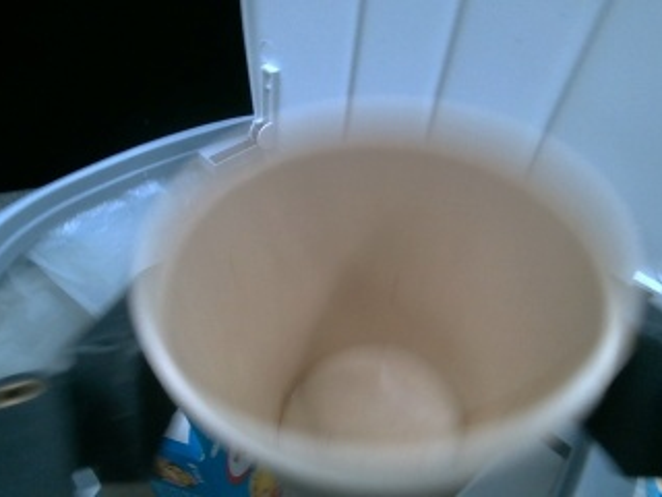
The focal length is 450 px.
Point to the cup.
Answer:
(383, 311)

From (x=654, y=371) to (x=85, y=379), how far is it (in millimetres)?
82

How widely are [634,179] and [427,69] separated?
6.1 cm

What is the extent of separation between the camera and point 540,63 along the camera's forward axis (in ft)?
0.352

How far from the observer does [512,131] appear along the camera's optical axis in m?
0.104

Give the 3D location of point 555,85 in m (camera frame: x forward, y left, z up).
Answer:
(0.107, -0.053, 0.039)

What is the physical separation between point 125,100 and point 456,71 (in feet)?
4.012

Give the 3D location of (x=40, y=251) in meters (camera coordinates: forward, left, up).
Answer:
(0.156, 0.102, -0.001)

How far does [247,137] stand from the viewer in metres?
0.194

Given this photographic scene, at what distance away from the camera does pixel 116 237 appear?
0.577 feet

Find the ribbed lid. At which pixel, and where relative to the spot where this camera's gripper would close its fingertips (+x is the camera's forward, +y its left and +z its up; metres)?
(509,114), offset (0.000, -0.038, 0.040)

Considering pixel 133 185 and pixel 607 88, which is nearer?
pixel 607 88

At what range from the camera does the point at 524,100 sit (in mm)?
114

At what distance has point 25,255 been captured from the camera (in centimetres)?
15.1

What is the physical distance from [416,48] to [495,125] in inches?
1.42

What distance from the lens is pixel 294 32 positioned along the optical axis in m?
0.158

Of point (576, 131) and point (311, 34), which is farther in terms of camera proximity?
point (311, 34)

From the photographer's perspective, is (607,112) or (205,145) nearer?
(607,112)

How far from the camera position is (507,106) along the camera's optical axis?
11.6 cm
